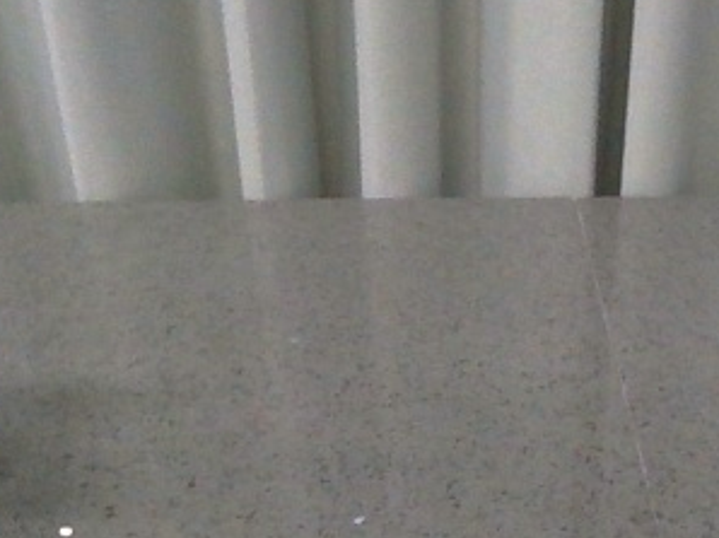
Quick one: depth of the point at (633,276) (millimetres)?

The camera is 534 millimetres from the point at (633,276).

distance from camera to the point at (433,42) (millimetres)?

The depth is 645 millimetres.

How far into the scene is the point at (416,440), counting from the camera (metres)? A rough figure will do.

Maybe 0.40 metres.

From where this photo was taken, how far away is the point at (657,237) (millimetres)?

I'd say 583 millimetres.

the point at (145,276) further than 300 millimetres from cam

yes

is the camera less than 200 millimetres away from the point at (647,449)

no

